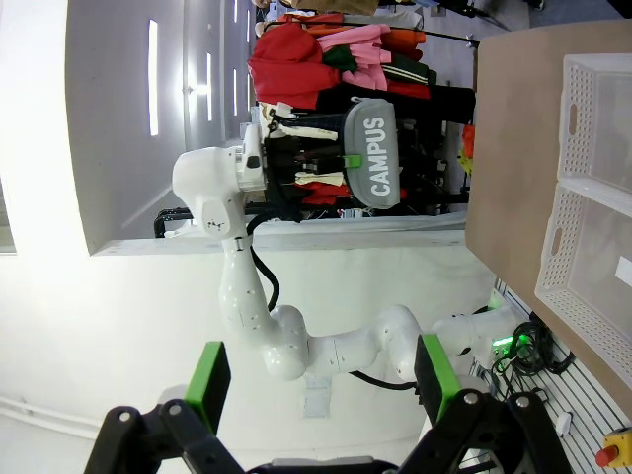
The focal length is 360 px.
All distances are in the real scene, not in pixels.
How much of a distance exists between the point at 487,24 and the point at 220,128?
14.449 feet

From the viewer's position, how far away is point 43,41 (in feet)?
4.207

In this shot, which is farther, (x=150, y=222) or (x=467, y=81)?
(x=150, y=222)

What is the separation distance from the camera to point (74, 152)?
1611 mm

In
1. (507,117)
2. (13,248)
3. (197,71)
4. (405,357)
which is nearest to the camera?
(507,117)

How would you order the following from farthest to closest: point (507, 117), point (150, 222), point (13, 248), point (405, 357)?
point (150, 222) > point (13, 248) > point (405, 357) > point (507, 117)

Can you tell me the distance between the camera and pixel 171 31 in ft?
9.421

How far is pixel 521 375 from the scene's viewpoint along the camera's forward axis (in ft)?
2.711

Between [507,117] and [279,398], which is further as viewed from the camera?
[279,398]

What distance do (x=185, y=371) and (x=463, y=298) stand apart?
182.8 centimetres

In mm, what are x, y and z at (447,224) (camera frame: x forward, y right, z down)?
(2260, 843, -129)

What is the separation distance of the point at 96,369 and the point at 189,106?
9.869 feet

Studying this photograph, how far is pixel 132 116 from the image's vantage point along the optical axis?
91.62 inches

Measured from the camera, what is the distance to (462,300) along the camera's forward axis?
2.119 meters

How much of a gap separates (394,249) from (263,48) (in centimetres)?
128.0

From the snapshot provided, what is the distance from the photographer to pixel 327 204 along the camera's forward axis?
1.973 metres

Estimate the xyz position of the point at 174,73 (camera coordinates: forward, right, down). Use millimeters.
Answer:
(3144, -1477, -1731)

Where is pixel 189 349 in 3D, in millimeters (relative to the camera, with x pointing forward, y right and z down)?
(2030, -800, 641)

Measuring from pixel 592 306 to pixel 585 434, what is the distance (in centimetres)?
36.2

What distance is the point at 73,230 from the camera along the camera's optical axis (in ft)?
5.634

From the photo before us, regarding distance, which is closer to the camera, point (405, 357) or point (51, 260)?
point (405, 357)

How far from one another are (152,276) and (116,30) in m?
1.684

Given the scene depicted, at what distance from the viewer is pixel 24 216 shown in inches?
64.30
